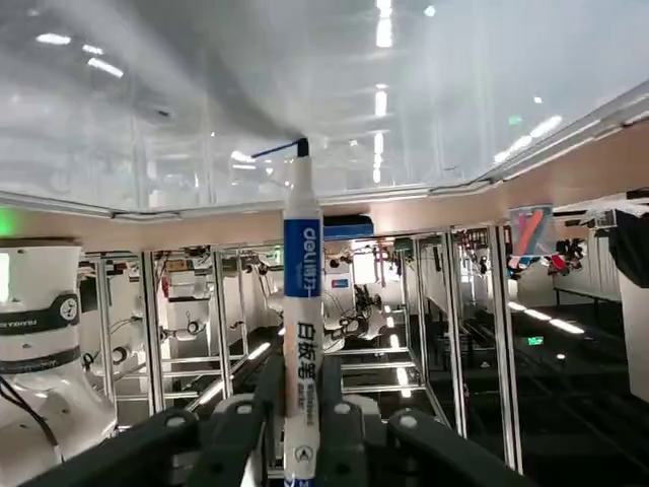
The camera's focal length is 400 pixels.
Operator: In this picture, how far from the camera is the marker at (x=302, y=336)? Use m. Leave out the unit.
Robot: 0.138
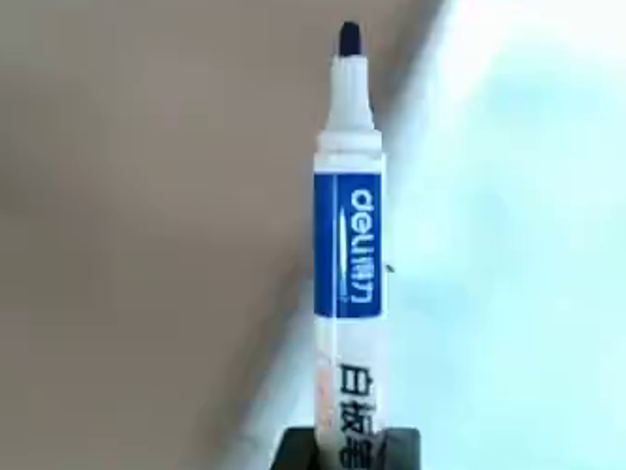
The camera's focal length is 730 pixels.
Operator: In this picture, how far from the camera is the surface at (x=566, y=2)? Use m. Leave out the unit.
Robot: 0.260
